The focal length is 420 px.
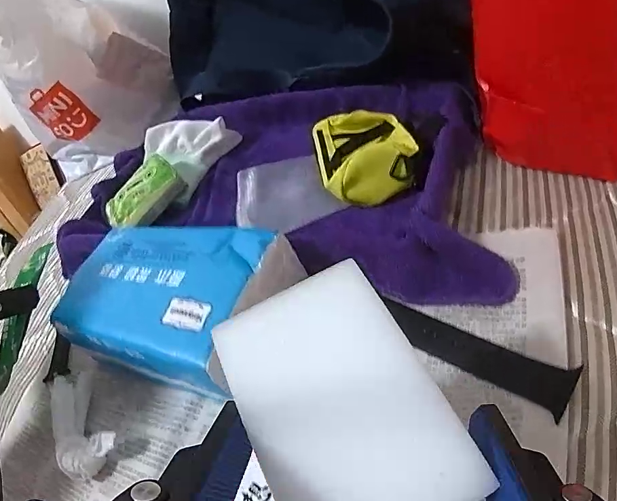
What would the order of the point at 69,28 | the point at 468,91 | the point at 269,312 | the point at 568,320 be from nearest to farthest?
1. the point at 269,312
2. the point at 568,320
3. the point at 468,91
4. the point at 69,28

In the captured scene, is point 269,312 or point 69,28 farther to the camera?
point 69,28

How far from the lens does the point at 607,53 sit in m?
0.188

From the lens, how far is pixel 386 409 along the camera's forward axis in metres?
0.105

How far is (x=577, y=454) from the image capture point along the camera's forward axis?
14.0 centimetres

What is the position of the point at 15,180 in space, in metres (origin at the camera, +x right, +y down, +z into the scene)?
(-0.747, -0.199, 0.860)

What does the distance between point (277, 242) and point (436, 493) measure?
0.512ft

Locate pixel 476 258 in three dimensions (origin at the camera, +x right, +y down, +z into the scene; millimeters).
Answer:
(88, 3, 209)

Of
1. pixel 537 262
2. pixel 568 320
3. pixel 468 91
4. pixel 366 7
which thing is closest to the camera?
pixel 568 320

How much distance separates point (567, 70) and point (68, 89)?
1.725 feet

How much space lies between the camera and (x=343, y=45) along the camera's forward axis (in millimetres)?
408

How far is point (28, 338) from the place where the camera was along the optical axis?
34.0 cm

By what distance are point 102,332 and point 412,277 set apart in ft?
0.576

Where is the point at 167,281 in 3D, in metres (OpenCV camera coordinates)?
(-0.076, 0.015, 0.215)

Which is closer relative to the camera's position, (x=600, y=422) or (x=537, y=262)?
(x=600, y=422)

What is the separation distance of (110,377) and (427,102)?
33.1 centimetres

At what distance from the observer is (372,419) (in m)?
0.104

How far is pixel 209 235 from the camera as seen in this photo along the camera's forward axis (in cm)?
23.3

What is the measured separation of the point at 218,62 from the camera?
0.476 meters

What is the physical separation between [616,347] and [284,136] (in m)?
0.344

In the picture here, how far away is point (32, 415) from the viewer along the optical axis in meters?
0.261

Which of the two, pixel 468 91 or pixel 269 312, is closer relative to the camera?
pixel 269 312

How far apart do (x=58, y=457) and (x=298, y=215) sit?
0.774 ft
